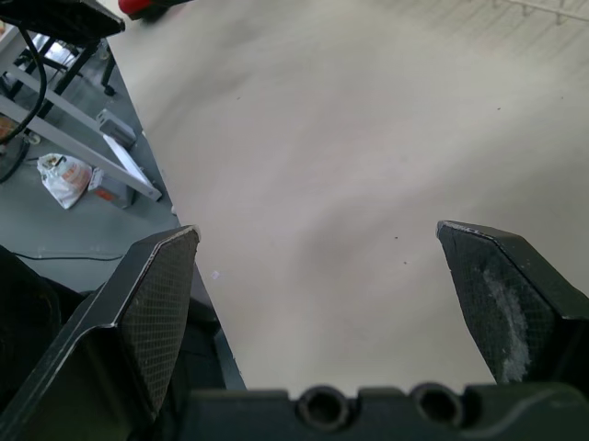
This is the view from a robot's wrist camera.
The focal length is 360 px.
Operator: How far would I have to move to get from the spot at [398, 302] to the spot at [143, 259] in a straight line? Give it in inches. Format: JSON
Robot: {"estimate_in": 3.8}
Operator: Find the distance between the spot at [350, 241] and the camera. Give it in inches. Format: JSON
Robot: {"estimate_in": 6.3}
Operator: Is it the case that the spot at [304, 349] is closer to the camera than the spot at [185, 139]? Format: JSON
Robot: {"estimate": true}
